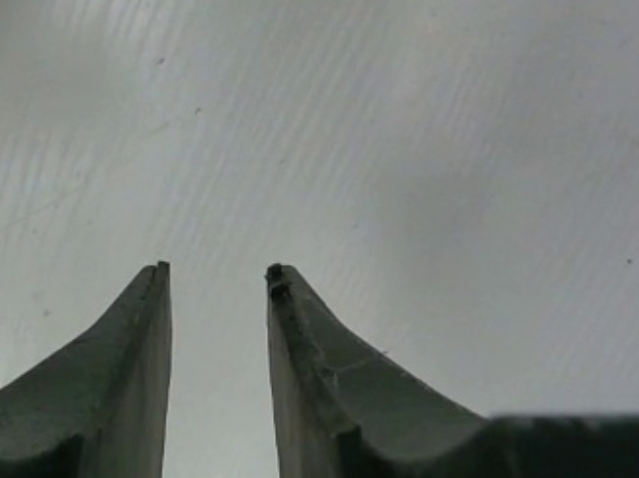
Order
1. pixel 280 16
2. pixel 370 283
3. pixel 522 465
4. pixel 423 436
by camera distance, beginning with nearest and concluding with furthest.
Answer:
pixel 522 465 → pixel 423 436 → pixel 280 16 → pixel 370 283

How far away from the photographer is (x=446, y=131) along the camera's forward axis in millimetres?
254

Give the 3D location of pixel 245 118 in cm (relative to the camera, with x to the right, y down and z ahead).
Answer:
(-2.5, -4.1, 25.6)

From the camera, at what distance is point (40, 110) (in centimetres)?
25.8

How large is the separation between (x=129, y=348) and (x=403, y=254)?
0.179 metres

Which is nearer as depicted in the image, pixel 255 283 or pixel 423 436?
pixel 423 436

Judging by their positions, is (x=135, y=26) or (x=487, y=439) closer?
(x=487, y=439)

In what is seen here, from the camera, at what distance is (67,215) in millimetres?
271

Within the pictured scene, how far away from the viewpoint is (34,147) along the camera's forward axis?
0.862 feet

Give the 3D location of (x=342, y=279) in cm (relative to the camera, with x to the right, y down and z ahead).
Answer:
(0.8, 1.4, 27.3)

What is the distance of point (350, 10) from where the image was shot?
243 millimetres

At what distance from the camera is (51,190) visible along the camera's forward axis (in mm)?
268

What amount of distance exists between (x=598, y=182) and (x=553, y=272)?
0.110ft

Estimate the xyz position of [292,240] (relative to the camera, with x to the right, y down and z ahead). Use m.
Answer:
(-0.010, 0.000, 0.269)

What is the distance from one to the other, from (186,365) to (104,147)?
0.088 metres

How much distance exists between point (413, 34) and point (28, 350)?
0.186 metres

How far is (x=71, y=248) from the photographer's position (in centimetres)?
27.5

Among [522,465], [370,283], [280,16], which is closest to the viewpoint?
[522,465]

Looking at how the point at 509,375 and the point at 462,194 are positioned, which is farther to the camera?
the point at 509,375

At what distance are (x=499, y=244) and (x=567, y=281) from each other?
26mm

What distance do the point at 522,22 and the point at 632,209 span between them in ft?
0.234

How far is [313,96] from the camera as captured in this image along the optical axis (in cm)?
25.2

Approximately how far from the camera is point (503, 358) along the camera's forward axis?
0.280 m
